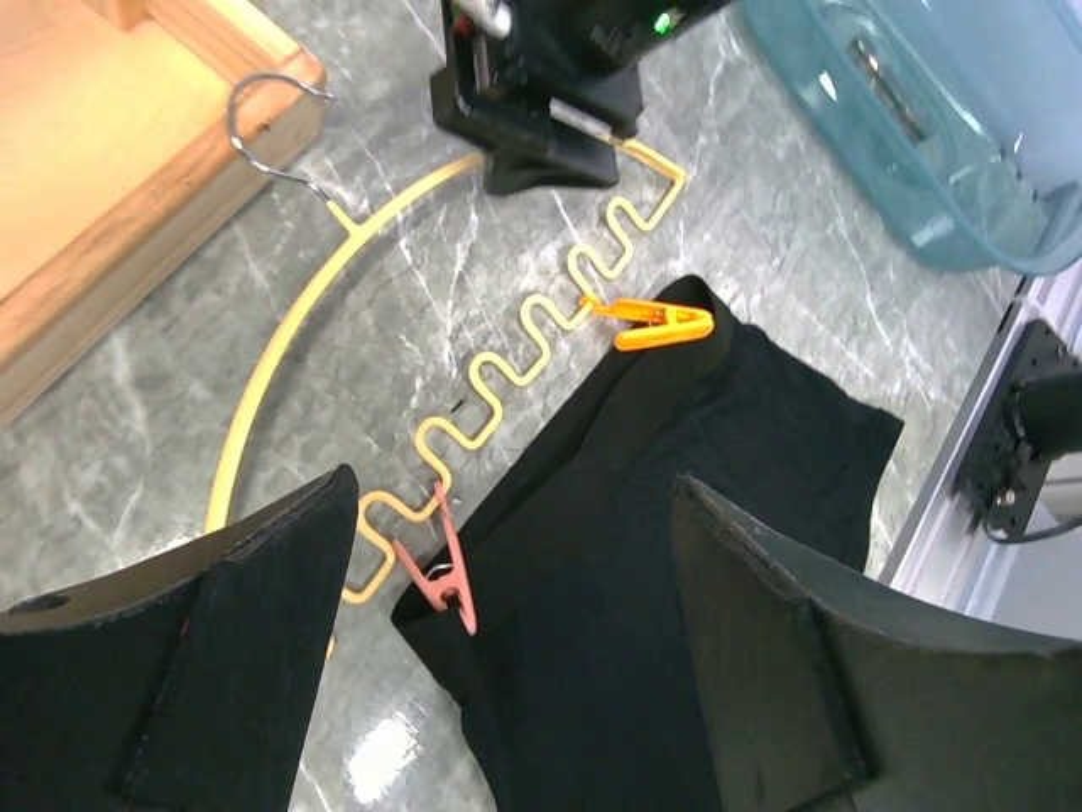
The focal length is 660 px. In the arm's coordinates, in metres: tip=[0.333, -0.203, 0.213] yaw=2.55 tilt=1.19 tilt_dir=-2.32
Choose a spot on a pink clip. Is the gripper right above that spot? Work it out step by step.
Pink clip: at (447, 582)
Where the gripper would land: (380, 546)
Gap right in the image ≈ 0.031 m
Gap up in the image ≈ -0.017 m
Image right, in the arm's axes = (cos(yaw), sin(yaw)) = (cos(2.55), sin(2.55)) = (-0.830, 0.558)
Image up, in the arm's axes = (-sin(yaw), cos(yaw)) = (-0.558, -0.830)
Move = gap right × image right + gap up × image up = 0.031 × (-0.830, 0.558) + (-0.017) × (-0.558, -0.830) = (-0.016, 0.031) m
Goal = tip + move = (0.333, -0.203) + (-0.016, 0.031) = (0.317, -0.172) m
Distance to move = √((-0.016)² + 0.031²) = 0.035 m
Lined up (within 0.02 m)? 0.035 ≥ 0.02, so no
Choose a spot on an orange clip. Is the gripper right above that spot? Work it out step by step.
Orange clip: at (661, 318)
Where the gripper would land: (380, 546)
Gap right in the image ≈ 0.148 m
Gap up in the image ≈ 0.136 m
Image right, in the arm's axes = (cos(yaw), sin(yaw)) = (cos(2.55), sin(2.55)) = (-0.830, 0.558)
Image up, in the arm's axes = (-sin(yaw), cos(yaw)) = (-0.558, -0.830)
Move = gap right × image right + gap up × image up = 0.148 × (-0.830, 0.558) + 0.136 × (-0.558, -0.830) = (-0.199, -0.030) m
Goal = tip + move = (0.333, -0.203) + (-0.199, -0.030) = (0.134, -0.233) m
Distance to move = √((-0.199)² + (-0.030)²) = 0.201 m
Lined up (within 0.02 m)? 0.201 ≥ 0.02, so no
